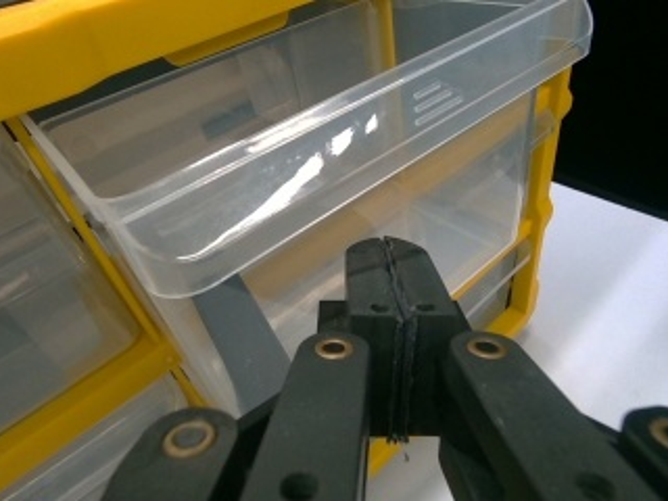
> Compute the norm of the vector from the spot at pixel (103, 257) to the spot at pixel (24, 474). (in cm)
7.2 cm.
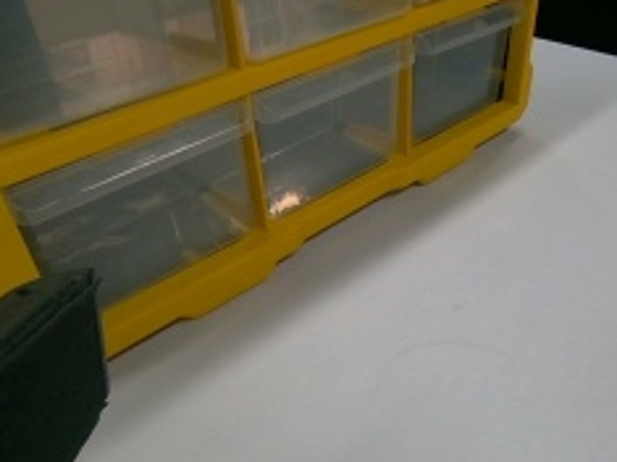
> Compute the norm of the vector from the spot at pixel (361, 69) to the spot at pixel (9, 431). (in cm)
28.5 cm.
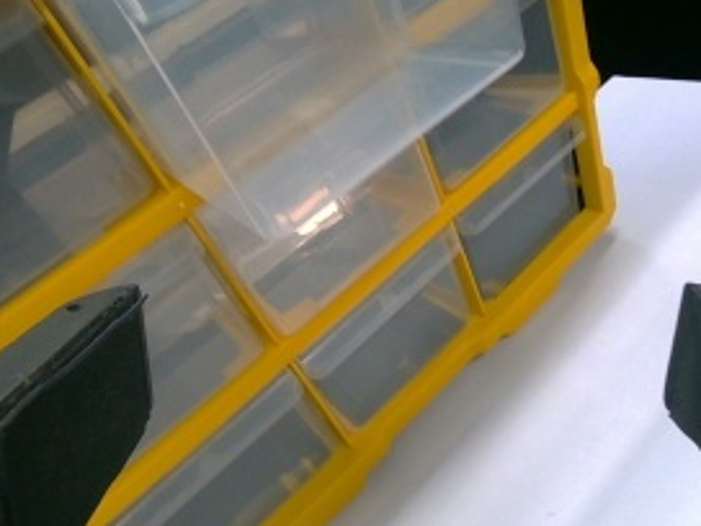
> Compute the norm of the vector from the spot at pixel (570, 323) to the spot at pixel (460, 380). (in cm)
8.2 cm.
